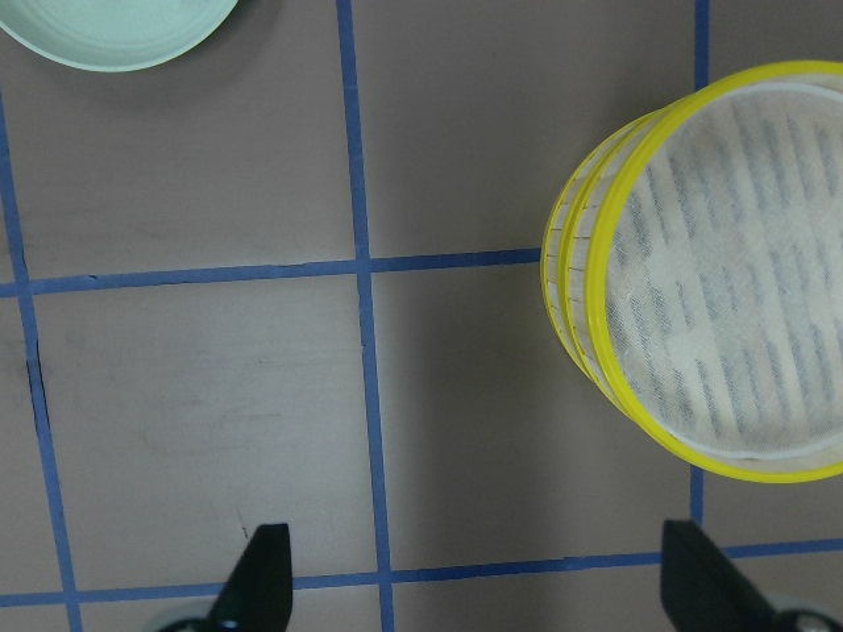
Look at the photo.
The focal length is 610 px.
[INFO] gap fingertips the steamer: 262 millimetres
